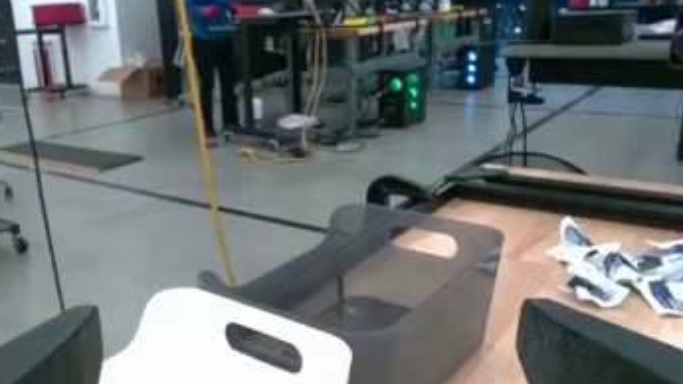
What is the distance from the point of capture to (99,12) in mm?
5189

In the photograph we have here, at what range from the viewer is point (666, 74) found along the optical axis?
1.09m

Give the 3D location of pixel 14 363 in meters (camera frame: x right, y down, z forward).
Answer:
(-0.041, 0.022, 0.075)

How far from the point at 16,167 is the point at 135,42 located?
205.5 centimetres

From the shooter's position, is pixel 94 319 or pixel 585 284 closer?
pixel 94 319

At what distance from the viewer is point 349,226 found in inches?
21.67

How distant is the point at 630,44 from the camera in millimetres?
1139

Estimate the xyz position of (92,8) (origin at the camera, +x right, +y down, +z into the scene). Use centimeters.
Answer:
(-209.8, -154.4, 518.0)

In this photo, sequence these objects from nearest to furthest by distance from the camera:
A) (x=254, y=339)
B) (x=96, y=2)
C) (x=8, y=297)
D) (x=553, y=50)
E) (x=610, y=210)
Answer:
(x=254, y=339) → (x=610, y=210) → (x=553, y=50) → (x=8, y=297) → (x=96, y=2)

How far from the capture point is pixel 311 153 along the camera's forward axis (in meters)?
4.09

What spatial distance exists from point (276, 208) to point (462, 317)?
105.80 inches

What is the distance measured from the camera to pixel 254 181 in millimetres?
3530

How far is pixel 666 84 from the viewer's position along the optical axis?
1.10 metres

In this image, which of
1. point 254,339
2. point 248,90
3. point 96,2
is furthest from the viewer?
point 96,2

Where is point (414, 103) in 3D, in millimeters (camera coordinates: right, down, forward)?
(500, -627, 4737)

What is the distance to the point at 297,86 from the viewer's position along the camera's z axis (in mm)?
4463

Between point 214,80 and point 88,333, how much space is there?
460.9 centimetres

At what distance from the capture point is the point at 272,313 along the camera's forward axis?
0.35 m

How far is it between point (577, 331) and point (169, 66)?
217.84 inches

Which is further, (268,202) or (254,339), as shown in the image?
(268,202)

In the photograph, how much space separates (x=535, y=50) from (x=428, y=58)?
3.74 metres

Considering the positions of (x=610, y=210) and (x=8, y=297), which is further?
(x=8, y=297)

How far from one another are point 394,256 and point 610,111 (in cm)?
483.8
